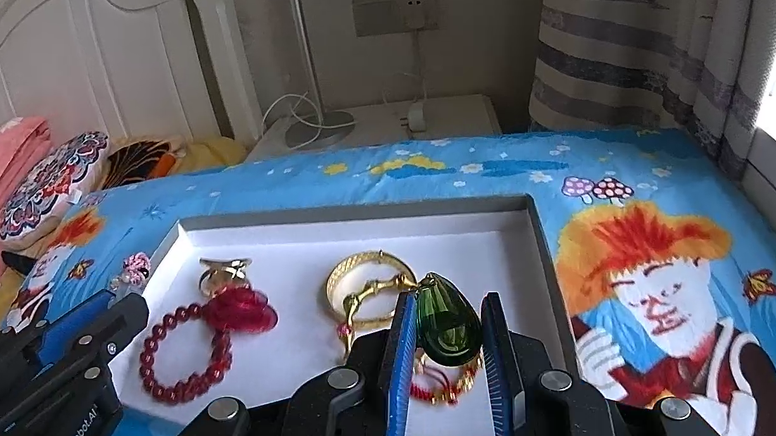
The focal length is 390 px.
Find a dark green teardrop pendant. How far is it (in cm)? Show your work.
Location: (448, 324)
Endpoints: (449, 281), (449, 366)
Size in the image = 366 − 281 = 85 px
Physical size ≈ 2.9 cm
Depth = focal length × physical size / size in the image = 390 × 2.9 / 85 = 13.3 cm
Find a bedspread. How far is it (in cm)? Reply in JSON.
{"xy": [690, 299], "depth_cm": 21.9}
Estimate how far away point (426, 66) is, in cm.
81.5
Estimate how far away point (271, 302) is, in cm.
24.3
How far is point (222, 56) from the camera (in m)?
0.699
